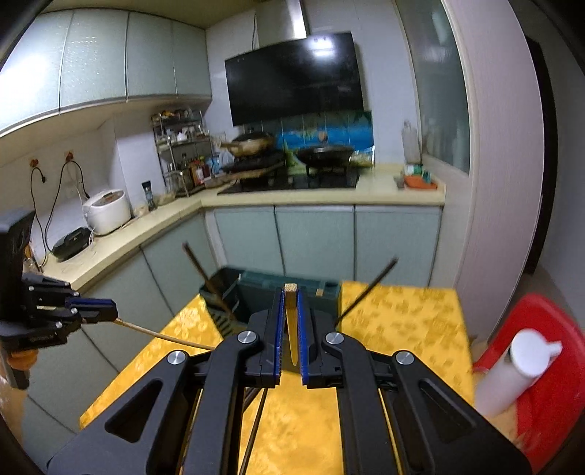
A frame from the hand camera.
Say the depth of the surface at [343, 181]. 42.2 in
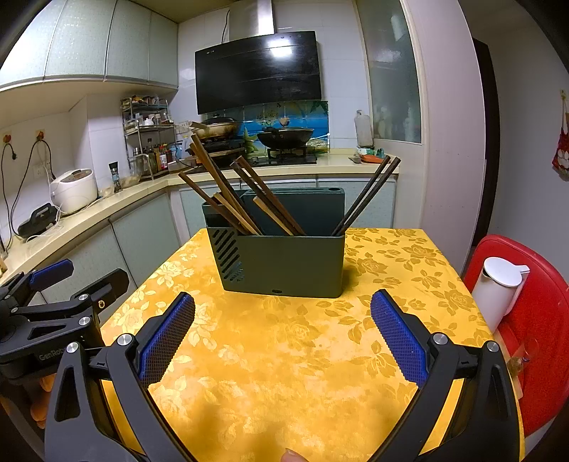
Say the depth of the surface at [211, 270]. 17.5 in
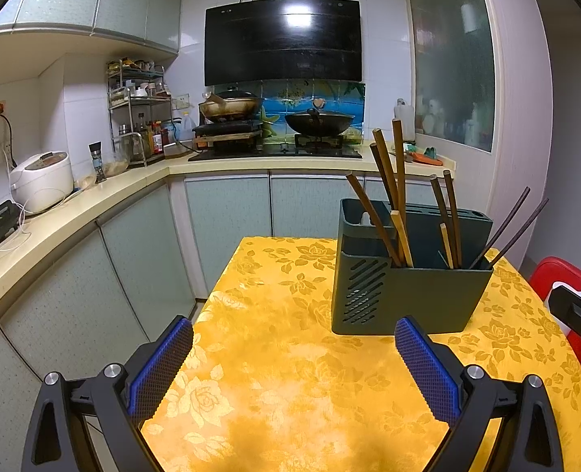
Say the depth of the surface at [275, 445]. 7.1 in
